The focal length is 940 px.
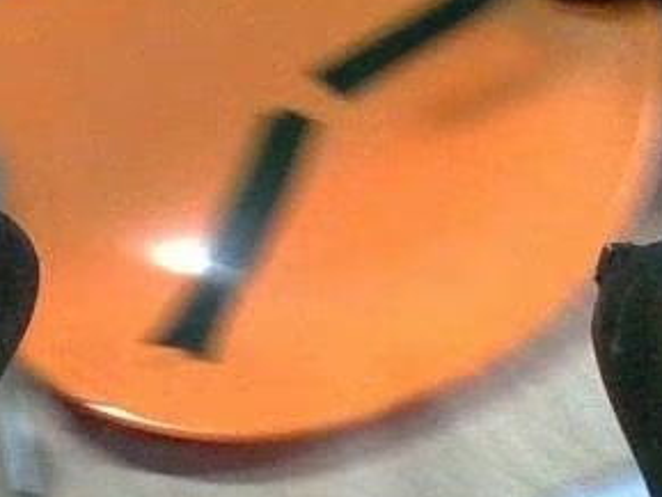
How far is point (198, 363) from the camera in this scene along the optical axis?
0.237 meters

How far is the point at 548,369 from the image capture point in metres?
0.246

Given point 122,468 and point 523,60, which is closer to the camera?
point 122,468

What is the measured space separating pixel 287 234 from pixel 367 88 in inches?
2.83

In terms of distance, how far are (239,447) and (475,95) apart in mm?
143

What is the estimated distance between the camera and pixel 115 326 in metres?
0.245

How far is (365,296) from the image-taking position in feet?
0.839

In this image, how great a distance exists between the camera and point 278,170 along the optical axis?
292 millimetres

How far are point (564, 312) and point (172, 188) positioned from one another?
12.0 centimetres

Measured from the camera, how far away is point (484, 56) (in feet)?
1.034

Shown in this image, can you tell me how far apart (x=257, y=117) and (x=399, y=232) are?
0.070 metres

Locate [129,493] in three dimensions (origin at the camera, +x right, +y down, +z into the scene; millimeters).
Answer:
(-48, 59, 221)

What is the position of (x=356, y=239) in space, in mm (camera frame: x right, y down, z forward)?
(7, -3, 272)

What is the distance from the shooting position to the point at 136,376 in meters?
0.231

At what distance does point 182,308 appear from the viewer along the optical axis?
253mm

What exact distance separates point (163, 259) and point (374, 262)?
0.060 meters

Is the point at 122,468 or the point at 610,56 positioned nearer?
the point at 122,468

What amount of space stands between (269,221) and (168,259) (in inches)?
1.28

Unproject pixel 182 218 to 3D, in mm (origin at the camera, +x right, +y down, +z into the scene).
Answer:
(-45, -9, 278)

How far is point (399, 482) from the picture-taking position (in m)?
0.225
